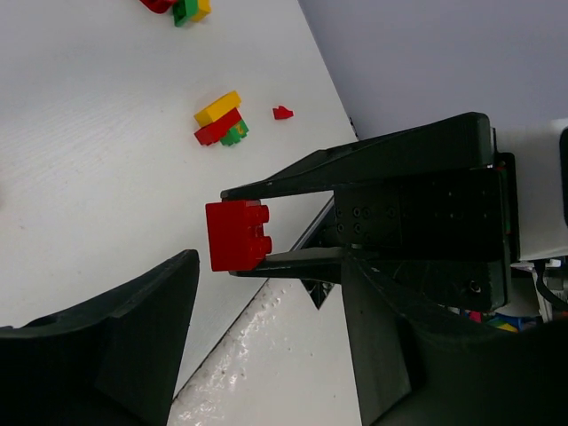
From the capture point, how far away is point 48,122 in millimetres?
346

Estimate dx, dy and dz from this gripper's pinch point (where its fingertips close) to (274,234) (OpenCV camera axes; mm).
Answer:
(-4, 9, 414)

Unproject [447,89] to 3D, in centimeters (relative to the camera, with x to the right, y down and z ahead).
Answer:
(32.0, -24.7, 65.8)

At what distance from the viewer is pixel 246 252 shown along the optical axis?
6.10 inches

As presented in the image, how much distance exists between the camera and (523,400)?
0.042 meters

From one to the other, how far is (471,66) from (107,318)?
0.720m

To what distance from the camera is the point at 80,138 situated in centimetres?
36.6

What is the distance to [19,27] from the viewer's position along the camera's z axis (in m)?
0.334

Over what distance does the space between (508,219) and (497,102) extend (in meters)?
0.603

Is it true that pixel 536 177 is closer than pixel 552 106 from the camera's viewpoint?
Yes

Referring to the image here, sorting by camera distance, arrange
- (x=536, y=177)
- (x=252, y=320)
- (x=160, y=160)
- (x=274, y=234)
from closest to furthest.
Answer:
1. (x=536, y=177)
2. (x=160, y=160)
3. (x=252, y=320)
4. (x=274, y=234)

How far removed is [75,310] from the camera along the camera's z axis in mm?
83

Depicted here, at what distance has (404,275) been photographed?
0.158m

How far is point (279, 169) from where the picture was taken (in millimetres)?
579

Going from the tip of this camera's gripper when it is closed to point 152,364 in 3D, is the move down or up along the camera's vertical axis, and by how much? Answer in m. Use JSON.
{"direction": "down", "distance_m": 0.024}

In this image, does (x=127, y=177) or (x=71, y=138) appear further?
(x=127, y=177)

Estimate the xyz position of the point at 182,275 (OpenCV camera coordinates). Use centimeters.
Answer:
(-3.5, 2.1, 12.5)

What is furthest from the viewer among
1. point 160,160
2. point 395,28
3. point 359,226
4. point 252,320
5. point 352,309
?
point 395,28

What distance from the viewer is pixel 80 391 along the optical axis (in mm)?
65

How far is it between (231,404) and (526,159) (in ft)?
1.552

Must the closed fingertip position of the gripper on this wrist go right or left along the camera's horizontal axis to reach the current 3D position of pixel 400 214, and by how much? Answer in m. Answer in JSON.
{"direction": "right", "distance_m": 0.068}

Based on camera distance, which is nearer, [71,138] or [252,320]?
[71,138]

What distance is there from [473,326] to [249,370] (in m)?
0.490

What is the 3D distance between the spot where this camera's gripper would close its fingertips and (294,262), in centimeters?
2.5

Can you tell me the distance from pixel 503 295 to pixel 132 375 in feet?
0.472

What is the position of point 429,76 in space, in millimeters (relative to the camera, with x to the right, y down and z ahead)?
(286, -272, 661)

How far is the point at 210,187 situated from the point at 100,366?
421 millimetres
